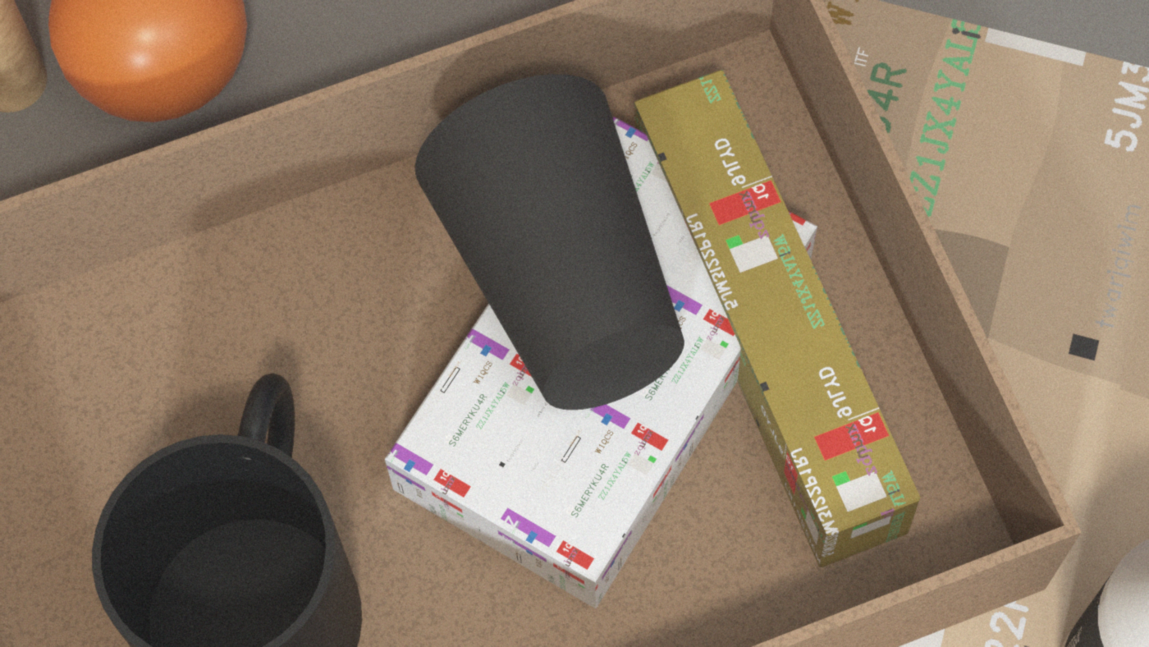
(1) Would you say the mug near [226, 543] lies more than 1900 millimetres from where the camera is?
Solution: Nope.
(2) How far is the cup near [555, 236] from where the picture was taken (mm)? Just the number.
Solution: 850
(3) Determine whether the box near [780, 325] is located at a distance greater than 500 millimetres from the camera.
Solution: Yep.
